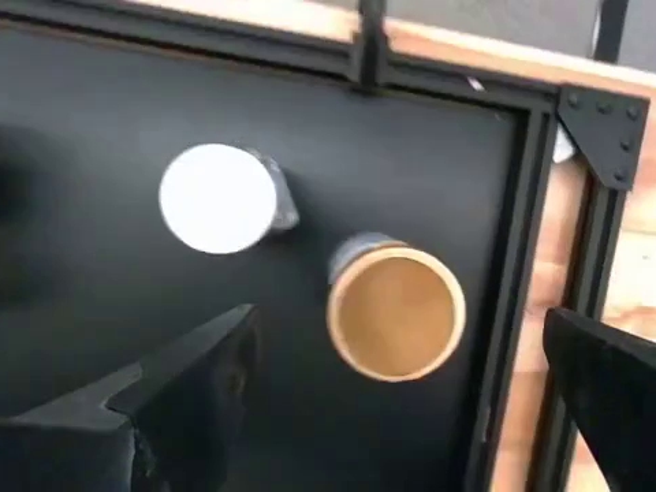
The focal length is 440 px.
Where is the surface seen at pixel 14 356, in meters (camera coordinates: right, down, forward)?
(-0.208, 0.073, 0.309)

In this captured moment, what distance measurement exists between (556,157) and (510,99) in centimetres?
4.9

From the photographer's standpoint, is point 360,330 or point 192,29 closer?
point 360,330

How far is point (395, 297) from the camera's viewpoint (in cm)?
19.1

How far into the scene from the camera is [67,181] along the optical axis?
300mm

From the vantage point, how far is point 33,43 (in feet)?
0.973

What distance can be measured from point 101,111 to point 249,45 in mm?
106

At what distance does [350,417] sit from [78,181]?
0.240 meters

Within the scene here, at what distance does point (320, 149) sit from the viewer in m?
0.295

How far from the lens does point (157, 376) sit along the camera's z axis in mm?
71

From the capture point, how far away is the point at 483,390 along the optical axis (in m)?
0.290

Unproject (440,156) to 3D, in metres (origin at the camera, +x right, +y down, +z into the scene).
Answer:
(0.076, -0.060, 0.292)

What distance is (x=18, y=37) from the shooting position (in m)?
0.297

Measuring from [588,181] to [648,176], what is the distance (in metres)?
0.044

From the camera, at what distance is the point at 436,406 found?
0.993 feet

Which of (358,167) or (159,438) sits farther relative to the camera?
(358,167)

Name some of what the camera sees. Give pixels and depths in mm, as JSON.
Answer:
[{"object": "tan-lidded jar", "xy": [394, 313], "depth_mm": 191}, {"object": "white-capped jar", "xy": [219, 201], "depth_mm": 191}]

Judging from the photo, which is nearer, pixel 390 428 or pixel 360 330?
pixel 360 330
